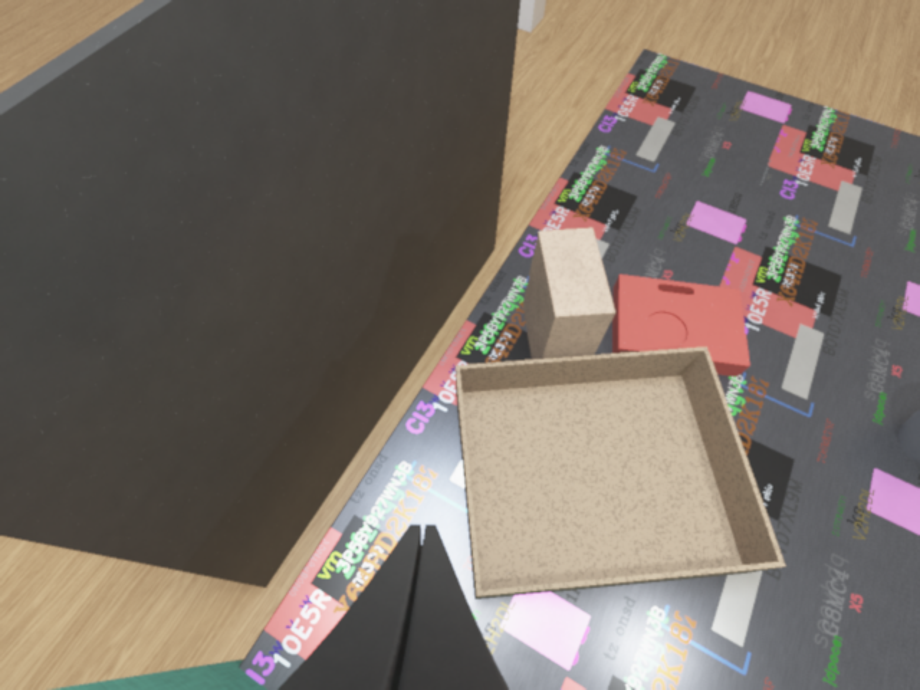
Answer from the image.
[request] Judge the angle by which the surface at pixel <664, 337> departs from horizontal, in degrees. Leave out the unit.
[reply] 1
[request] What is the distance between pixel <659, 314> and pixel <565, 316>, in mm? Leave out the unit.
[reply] 208
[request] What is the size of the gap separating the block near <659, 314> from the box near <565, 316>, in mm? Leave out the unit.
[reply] 42
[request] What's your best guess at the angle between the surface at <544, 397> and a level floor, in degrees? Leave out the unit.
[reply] 0
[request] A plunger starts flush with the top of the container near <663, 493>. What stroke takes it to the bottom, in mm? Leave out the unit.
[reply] 68
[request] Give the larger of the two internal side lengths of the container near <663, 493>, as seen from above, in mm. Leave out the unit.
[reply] 278
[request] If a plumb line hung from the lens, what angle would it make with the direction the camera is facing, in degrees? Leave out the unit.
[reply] 29
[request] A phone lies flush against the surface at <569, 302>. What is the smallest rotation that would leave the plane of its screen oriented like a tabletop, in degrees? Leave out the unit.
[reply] 0
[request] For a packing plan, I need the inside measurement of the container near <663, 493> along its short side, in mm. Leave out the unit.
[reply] 223
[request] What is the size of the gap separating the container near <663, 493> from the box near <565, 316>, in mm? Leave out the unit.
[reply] 7
